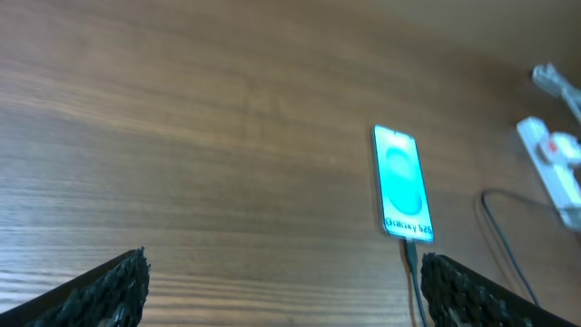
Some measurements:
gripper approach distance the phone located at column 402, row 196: 8.8 in
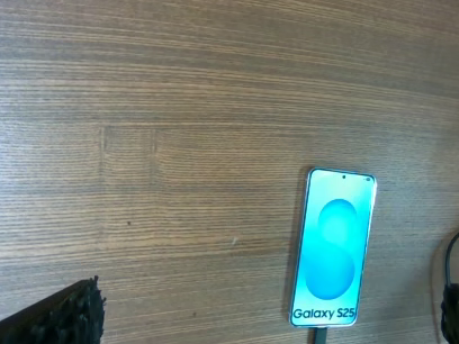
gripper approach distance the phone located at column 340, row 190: 8.8 in
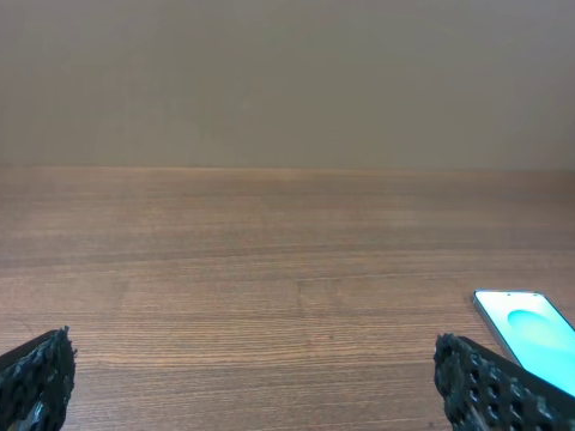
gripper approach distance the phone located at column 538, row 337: 7.0 in
